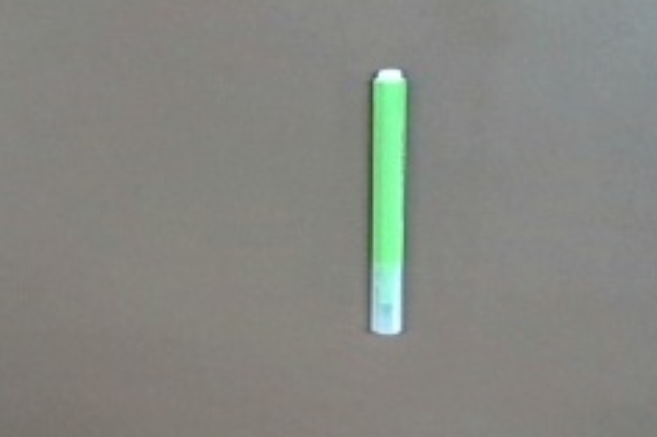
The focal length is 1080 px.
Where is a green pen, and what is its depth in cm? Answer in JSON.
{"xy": [388, 84], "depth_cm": 53.1}
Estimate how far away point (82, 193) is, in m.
0.547
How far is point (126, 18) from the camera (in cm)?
53.5
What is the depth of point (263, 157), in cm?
54.4
